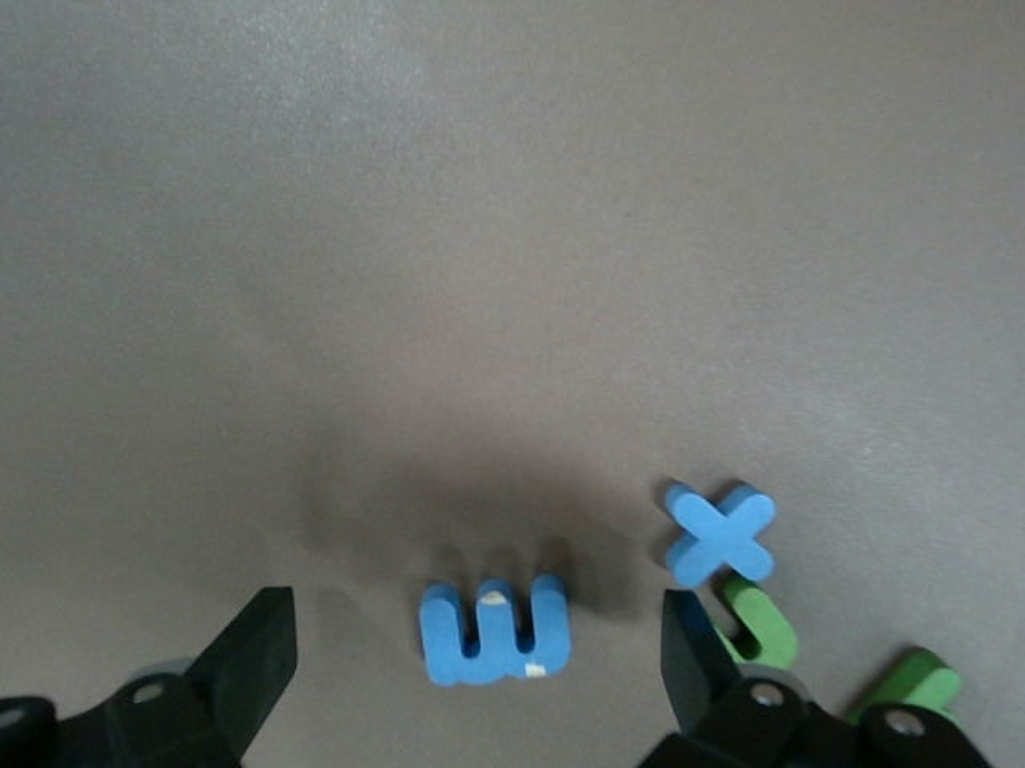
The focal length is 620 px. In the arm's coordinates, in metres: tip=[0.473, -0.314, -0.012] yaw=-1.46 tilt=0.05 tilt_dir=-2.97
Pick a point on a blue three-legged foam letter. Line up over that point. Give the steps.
Blue three-legged foam letter: at (494, 634)
Spot straight below the gripper: (478, 625)
Offset right in the picture ~ 0.004 m
Offset up in the picture ~ 0.004 m
Picture right, in the arm's axes = (cos(yaw), sin(yaw)) = (cos(-1.46), sin(-1.46)) = (0.111, -0.994)
Picture up, in the arm's axes = (-sin(yaw), cos(yaw)) = (0.994, 0.111)
Move = offset right * picture right + offset up * picture up = 0.004 * (0.111, -0.994) + 0.004 * (0.994, 0.111) = (0.004, -0.004) m
Goal = tip + move = (0.473, -0.314) + (0.004, -0.004) = (0.477, -0.318) m
Length of the move = sqrt(0.004**2 + (-0.004)**2) = 0.006 m
Already lined up (within 0.02 m)? 0.006 < 0.02, so yes
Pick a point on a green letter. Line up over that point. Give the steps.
Green letter: at (756, 628)
Spot straight below the gripper: (478, 625)
Offset right in the picture ~ 0.069 m
Offset up in the picture ~ 0.004 m
Picture right, in the arm's axes = (cos(yaw), sin(yaw)) = (cos(-1.46), sin(-1.46)) = (0.111, -0.994)
Picture up, in the arm's axes = (-sin(yaw), cos(yaw)) = (0.994, 0.111)
Move = offset right * picture right + offset up * picture up = 0.069 * (0.111, -0.994) + 0.004 * (0.994, 0.111) = (0.012, -0.068) m
Goal = tip + move = (0.473, -0.314) + (0.012, -0.068) = (0.485, -0.382) m
Length of the move = sqrt(0.012**2 + (-0.068)**2) = 0.069 m
Already lined up (within 0.02 m)? 0.069 >= 0.02, so no
